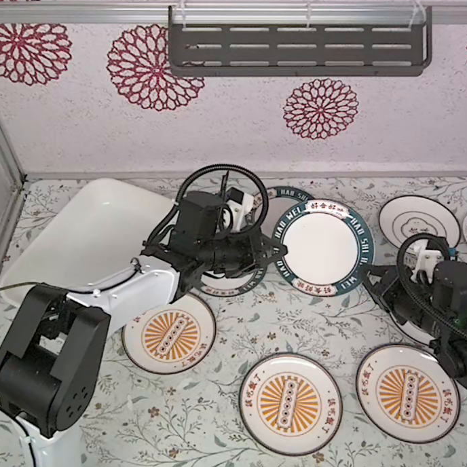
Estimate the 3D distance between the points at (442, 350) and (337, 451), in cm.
28.4
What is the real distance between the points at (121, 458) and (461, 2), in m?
1.02
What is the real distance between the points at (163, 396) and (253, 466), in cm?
19.6
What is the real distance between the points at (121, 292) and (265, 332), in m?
0.45
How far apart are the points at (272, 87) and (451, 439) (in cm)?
76.4
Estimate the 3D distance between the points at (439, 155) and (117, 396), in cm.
93.4
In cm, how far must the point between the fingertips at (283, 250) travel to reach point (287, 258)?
1.9
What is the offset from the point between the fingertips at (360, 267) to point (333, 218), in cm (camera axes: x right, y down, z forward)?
-4.0, -8.5, 3.7
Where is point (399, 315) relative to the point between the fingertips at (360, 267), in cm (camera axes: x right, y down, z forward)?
4.0, 6.7, -8.5
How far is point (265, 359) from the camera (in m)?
0.93
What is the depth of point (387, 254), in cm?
109.5
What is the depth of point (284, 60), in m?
0.96
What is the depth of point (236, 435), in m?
0.85
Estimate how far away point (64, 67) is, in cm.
105.8
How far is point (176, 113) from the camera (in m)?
1.16
